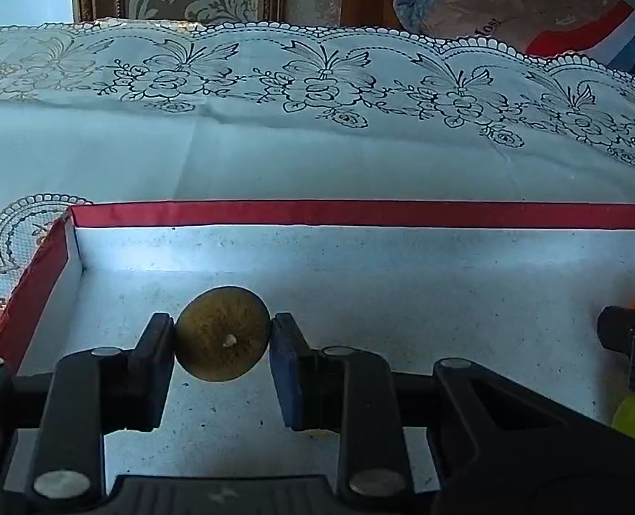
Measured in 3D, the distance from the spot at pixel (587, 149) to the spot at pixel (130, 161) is 33.5 centimetres.
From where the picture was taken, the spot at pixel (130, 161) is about 29.6 centimetres away.
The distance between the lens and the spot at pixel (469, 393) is 9.1 centimetres.
